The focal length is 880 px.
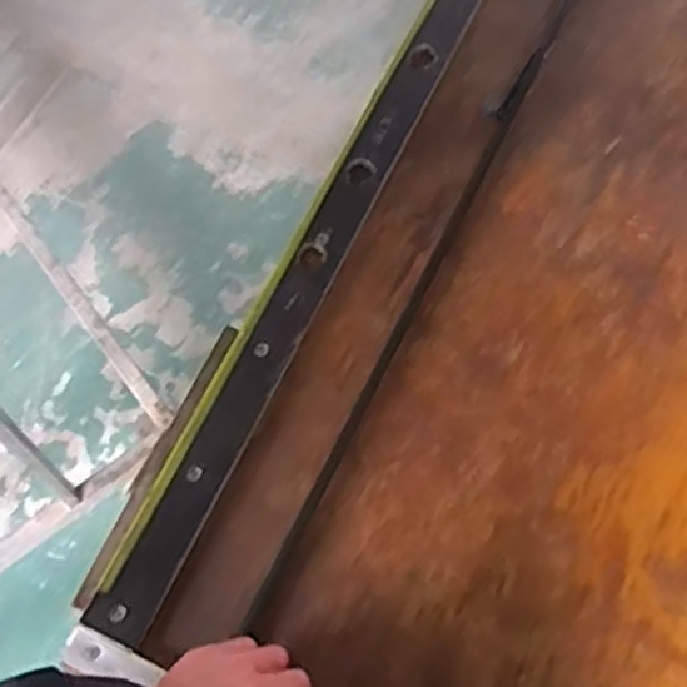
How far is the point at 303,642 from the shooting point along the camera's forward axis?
0.668 meters

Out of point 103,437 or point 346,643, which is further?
point 103,437

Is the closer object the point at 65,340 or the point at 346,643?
the point at 346,643

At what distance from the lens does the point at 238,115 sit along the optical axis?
1758mm

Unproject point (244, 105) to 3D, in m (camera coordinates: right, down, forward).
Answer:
(-0.200, -0.482, 1.760)

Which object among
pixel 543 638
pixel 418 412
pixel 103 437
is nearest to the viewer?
pixel 543 638

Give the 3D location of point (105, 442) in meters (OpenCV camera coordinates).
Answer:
(-0.410, 0.170, 1.512)

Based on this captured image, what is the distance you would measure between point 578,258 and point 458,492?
0.243 m

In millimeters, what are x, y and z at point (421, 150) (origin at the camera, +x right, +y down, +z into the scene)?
(74, -184, 832)

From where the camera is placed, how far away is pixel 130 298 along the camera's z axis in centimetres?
161.5

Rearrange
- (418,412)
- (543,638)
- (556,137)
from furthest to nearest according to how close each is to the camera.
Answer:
(556,137) → (418,412) → (543,638)

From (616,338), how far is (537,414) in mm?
100

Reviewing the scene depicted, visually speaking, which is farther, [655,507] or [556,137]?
[556,137]

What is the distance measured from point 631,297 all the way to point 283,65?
121.5cm

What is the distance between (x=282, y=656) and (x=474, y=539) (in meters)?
0.181

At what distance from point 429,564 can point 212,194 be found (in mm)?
1141

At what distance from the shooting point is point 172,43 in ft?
6.034

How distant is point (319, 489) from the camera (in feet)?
2.325

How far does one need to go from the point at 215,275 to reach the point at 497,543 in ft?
3.385

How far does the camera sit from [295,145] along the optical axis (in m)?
1.734

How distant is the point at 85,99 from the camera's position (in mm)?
1781

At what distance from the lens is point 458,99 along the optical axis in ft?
2.808

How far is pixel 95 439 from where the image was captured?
4.985 feet
